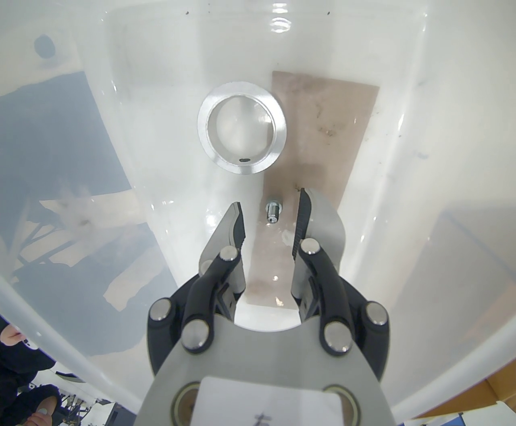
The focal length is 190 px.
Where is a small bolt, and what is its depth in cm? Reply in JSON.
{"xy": [273, 211], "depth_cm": 13.6}
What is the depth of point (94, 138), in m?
0.11
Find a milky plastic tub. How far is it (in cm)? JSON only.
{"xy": [404, 120], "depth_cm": 11.3}
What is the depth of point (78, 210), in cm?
9.5
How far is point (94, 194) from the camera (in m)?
0.11
